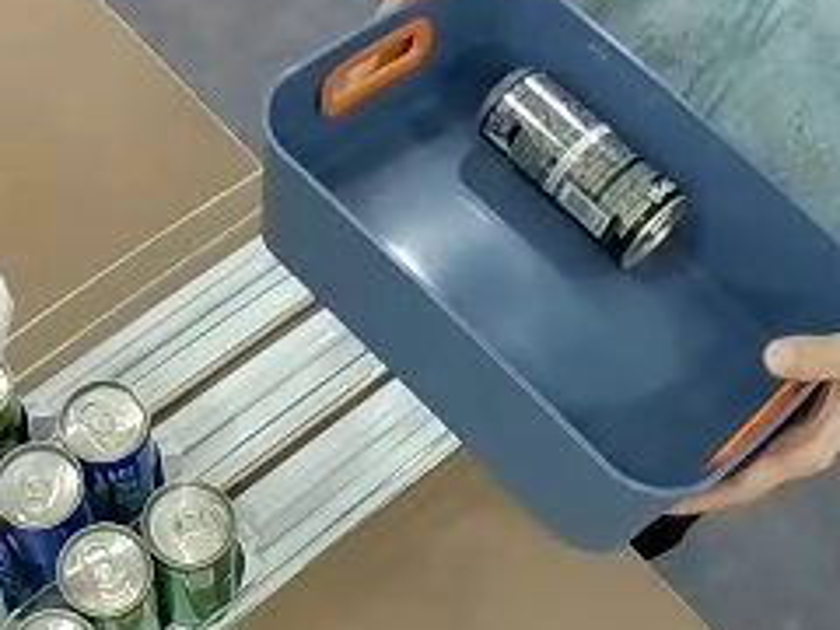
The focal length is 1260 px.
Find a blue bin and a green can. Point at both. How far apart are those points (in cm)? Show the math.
Blue bin: pixel (607, 386), depth ≈ 67.6 cm
Green can: pixel (187, 523), depth ≈ 67.0 cm
Gap across the image ≈ 23.9 cm
Depth gap = 67.6 − 67.0 = 0.6 cm
Distance = √(gap across the image² + depth gap²) = √(23.9² + 0.6²) = 23.9 cm
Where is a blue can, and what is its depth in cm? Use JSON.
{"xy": [103, 421], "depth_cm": 68.6}
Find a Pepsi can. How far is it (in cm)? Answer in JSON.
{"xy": [40, 505], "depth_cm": 66.0}
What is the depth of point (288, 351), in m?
0.87
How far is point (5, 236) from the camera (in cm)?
88.5
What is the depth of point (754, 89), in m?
0.74
